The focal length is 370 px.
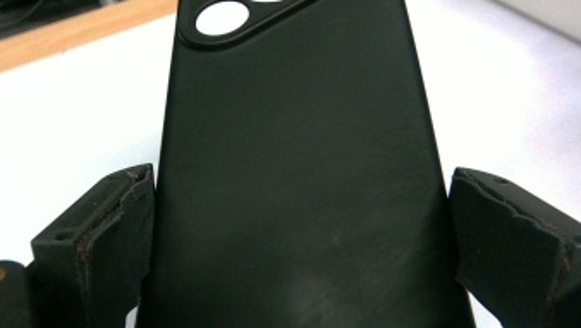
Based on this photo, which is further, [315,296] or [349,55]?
[349,55]

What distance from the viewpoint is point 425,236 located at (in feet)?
0.27

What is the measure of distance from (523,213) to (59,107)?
1.020 ft

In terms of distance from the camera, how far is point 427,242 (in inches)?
3.20

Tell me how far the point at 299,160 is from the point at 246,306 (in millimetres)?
34

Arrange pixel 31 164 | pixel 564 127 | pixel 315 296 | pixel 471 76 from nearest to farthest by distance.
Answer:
1. pixel 315 296
2. pixel 31 164
3. pixel 564 127
4. pixel 471 76

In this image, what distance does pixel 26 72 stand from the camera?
0.31 m

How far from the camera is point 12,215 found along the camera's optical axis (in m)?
0.22

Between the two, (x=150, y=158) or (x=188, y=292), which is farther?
(x=150, y=158)

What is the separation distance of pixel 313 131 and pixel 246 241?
3.1cm

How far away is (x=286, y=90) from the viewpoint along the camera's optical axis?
0.10 metres

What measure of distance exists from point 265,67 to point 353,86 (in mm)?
23

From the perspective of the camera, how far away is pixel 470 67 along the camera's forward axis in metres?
0.31

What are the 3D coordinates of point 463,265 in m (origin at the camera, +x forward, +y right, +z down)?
(0.080, 0.036, 0.021)

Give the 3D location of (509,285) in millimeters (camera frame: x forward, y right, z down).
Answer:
(68, 39, 22)

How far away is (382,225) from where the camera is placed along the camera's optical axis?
0.269ft

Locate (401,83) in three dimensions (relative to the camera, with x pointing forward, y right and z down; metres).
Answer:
(0.097, 0.028, -0.020)

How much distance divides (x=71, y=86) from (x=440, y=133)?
288 millimetres

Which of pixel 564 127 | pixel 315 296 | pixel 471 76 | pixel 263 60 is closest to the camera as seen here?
pixel 315 296

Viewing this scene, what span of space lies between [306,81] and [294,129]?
0.01 meters

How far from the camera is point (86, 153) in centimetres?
25.1

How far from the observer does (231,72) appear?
99 millimetres

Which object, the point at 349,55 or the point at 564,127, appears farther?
the point at 564,127
